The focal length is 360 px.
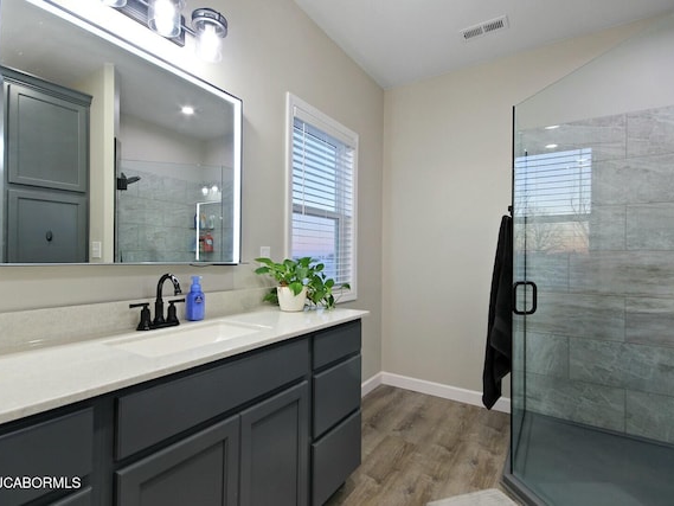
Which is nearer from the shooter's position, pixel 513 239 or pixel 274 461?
pixel 274 461

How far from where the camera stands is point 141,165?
146 cm

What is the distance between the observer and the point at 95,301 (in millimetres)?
1286

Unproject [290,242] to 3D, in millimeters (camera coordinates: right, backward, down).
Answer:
(-294, -2242, -68)

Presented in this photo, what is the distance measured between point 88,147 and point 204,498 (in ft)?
4.00

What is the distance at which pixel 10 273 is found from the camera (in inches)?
42.8

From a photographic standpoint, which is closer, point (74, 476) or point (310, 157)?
point (74, 476)

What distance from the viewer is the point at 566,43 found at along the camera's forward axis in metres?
2.64

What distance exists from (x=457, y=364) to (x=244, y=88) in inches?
101

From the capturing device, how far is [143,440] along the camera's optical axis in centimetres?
86

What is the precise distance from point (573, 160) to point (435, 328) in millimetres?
1600

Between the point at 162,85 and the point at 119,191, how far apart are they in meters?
0.52

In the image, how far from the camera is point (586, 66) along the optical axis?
2.24m

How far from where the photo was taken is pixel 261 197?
203cm

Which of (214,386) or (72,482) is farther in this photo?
(214,386)

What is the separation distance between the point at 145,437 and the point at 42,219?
80cm

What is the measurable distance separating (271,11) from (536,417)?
9.74 feet

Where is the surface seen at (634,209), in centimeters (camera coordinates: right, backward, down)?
(181, -223, -27)

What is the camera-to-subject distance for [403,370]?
323cm

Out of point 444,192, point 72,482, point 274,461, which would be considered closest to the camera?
point 72,482

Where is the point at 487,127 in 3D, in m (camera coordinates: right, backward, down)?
(1.20, -2.89, -1.00)

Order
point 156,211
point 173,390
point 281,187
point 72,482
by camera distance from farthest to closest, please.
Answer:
1. point 281,187
2. point 156,211
3. point 173,390
4. point 72,482

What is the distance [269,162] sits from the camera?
6.87 ft
